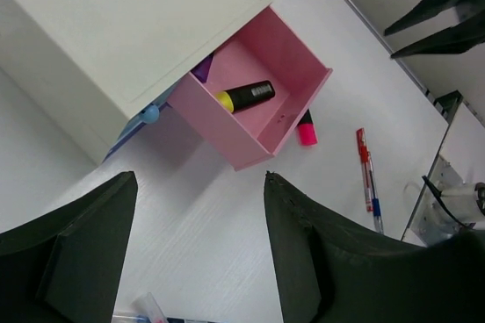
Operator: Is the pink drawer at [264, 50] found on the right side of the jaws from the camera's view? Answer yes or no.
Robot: yes
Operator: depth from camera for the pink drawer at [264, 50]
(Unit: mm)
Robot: 438 mm
